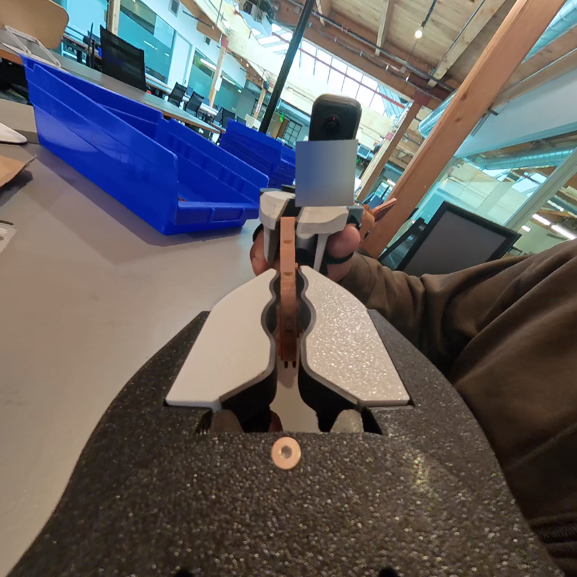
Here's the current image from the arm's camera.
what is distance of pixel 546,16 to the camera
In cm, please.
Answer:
118.6 centimetres
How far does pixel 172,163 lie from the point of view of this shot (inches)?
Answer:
10.4 inches
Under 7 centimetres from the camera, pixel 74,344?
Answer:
no
